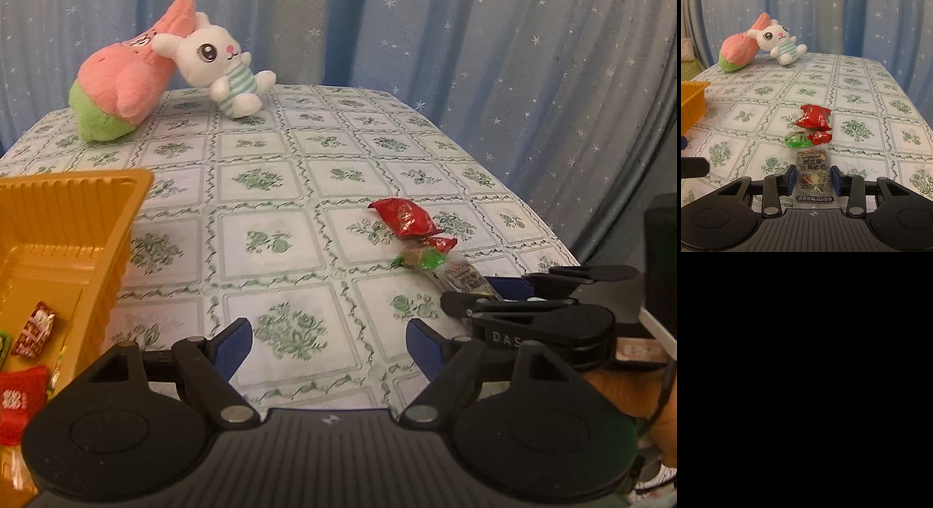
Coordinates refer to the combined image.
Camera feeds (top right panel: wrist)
Question: How far apart are point [843, 153] and the red sweets at pixel [814, 120] in real space, point to point? Reply in plain English.
Answer: Best guess: 0.061 meters.

Question: What's the as-the-crow-flies distance from point [754, 24] to point [780, 166]? Reply in plain English.
Answer: Around 0.490 meters.

Question: Out of point [780, 166] and the red sweets at pixel [814, 120], which one is the farther away? Reply in plain English.
Answer: The red sweets at pixel [814, 120], I'd say.

Question: How far back from the lens is point [754, 24]? Reply in plain English.
Answer: Looks like 0.396 meters.

Question: closest to cam between point [843, 153] and point [749, 40]? Reply in plain English.
Answer: Point [843, 153] sits closer.

Question: Say whether point [889, 78] is located less than 0.2 meters from the camera that shot this. (yes/no)
Answer: no

Question: Depth of point [860, 22] from the viewer? Reply in plain English.
Answer: About 0.498 meters from the camera.

